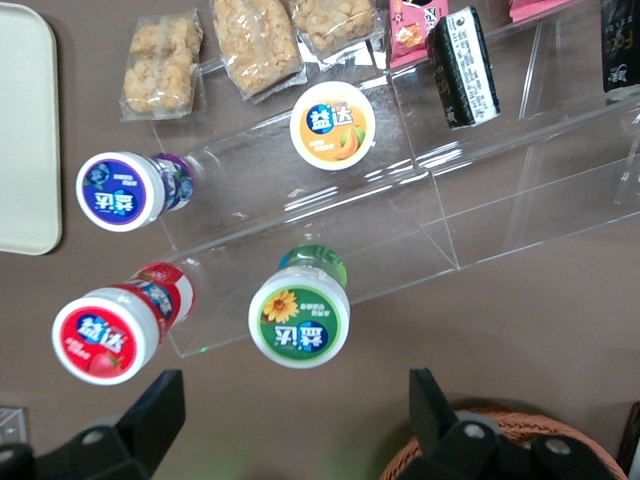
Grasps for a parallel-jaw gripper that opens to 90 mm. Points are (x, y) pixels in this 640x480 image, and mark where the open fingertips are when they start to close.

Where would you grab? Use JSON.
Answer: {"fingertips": [[287, 156], [382, 102]]}

